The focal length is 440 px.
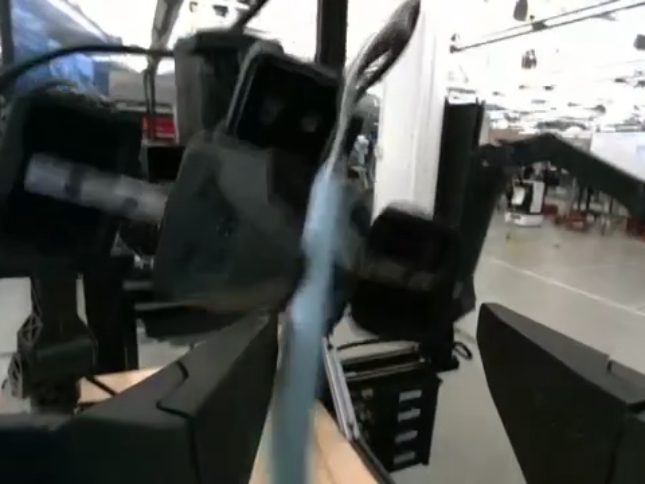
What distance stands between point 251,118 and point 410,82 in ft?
12.40

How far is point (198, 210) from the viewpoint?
0.510 feet

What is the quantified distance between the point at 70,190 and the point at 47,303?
1.436 ft

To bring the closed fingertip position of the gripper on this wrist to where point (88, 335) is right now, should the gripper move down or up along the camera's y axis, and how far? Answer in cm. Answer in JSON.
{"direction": "down", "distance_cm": 9.8}

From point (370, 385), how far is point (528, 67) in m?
5.01

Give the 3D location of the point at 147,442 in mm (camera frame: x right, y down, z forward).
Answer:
(-19, 22, 48)

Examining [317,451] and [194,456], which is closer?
[194,456]

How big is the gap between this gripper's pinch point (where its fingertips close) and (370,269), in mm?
90

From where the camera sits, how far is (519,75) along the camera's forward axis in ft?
15.53

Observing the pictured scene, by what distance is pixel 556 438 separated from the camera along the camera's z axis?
7.3 centimetres

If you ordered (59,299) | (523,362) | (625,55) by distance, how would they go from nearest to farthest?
(523,362) → (59,299) → (625,55)

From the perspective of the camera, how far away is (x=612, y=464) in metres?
0.06

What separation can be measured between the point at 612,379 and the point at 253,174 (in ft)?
0.40

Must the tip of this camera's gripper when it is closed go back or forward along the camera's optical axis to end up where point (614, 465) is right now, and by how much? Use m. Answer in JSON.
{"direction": "back", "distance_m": 0.049}

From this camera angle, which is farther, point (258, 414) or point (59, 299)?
point (59, 299)

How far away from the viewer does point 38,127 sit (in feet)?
0.51

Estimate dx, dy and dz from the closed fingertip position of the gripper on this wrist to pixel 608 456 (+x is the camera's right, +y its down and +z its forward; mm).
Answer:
(27, 11, -48)

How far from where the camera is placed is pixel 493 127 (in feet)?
16.26

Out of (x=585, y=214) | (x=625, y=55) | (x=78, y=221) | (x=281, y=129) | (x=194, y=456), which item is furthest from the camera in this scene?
(x=585, y=214)

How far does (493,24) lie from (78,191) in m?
5.22

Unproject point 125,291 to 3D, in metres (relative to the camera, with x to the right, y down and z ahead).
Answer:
(-0.448, 0.112, 1.006)

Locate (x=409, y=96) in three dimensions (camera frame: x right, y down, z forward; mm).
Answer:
(740, -1242, 3688)

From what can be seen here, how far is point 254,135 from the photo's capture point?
19.9 cm

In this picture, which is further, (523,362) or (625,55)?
(625,55)

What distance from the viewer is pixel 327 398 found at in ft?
2.20

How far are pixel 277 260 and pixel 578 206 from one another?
6.57 metres

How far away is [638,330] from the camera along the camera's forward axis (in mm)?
2907
